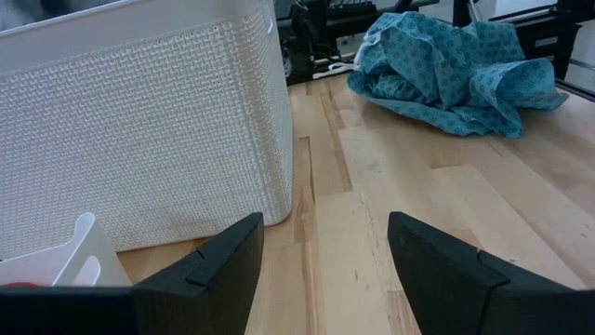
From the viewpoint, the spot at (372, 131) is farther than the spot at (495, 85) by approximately 11 centimetres.
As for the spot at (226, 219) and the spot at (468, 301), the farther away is the spot at (226, 219).
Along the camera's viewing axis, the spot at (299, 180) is 38 centimetres out.
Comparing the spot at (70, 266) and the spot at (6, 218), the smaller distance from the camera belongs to the spot at (70, 266).
